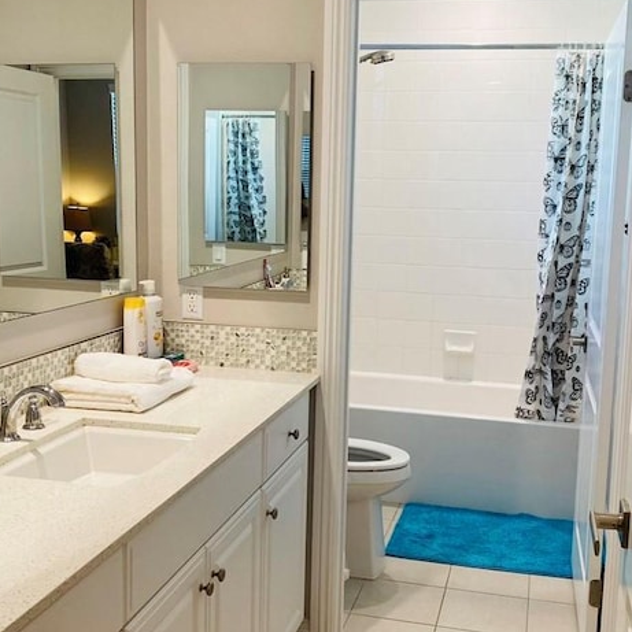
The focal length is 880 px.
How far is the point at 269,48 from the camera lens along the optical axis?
8.84 ft

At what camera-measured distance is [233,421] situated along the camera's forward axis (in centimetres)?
218

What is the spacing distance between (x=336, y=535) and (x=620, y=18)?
1911mm

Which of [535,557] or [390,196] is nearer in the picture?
[535,557]

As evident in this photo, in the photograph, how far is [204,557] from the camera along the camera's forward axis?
6.28 feet

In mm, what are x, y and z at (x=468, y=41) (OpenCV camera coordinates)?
(753, -1357, 4345)

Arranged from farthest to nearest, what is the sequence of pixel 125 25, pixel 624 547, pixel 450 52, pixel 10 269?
pixel 450 52, pixel 125 25, pixel 10 269, pixel 624 547

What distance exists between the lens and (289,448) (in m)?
2.55

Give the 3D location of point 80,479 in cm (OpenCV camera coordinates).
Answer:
(-57, 39, 213)

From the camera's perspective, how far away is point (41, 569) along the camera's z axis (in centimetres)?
133

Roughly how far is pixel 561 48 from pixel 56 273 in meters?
2.74

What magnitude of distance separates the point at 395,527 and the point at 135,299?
180 centimetres

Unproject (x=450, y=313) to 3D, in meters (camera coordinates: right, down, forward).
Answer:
(0.71, -0.01, 4.64)

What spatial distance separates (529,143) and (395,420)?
1.57 meters

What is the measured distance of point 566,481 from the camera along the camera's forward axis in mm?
4009

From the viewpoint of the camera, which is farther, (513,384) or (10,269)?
(513,384)

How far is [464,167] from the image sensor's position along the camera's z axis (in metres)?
4.54

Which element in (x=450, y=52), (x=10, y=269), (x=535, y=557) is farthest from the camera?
(x=450, y=52)

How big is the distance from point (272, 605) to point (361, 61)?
303 centimetres

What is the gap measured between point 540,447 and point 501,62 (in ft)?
6.33

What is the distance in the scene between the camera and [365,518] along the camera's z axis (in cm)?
336

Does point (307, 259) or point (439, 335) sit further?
point (439, 335)

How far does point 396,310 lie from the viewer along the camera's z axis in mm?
4701
